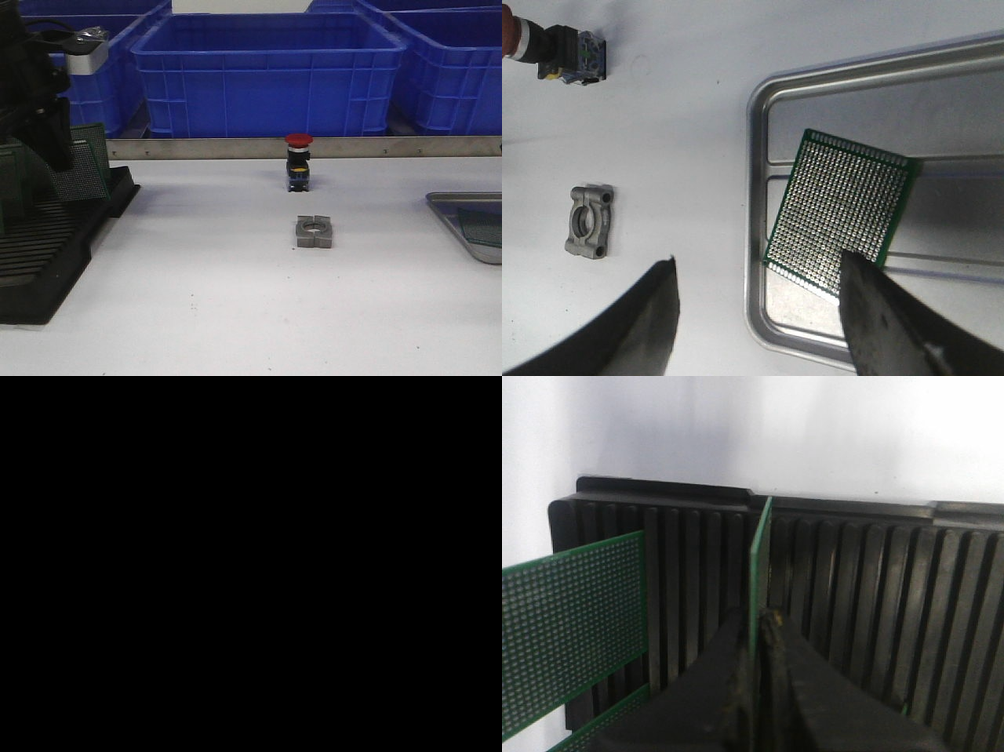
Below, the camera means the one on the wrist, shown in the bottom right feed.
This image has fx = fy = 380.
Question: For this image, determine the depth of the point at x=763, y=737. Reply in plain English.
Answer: Maybe 9.0cm.

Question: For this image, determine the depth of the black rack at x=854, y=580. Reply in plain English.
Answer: Maybe 16.0cm.

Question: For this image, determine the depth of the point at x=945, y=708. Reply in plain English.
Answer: Maybe 16.3cm.

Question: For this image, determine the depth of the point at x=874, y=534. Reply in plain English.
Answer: Maybe 15.2cm.

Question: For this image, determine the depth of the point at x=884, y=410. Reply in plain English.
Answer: Maybe 17.6cm.

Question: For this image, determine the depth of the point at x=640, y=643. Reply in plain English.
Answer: Maybe 17.7cm.

